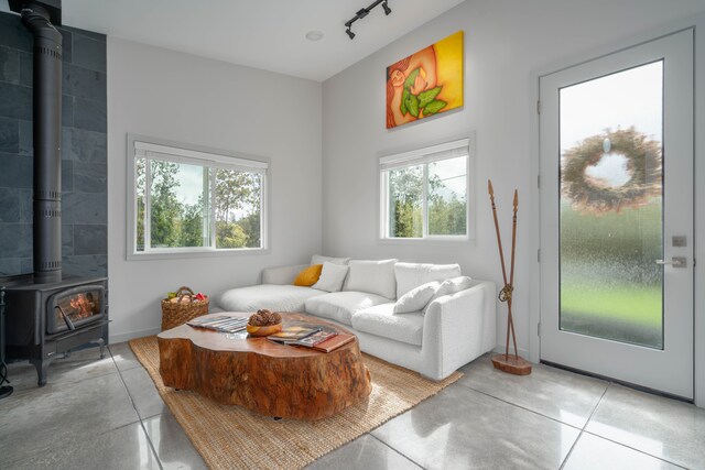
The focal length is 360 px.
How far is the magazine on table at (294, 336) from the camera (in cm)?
232.0
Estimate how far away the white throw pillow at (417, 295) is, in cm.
283.0
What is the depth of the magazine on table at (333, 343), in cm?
216.6
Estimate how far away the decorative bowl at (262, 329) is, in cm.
232.4
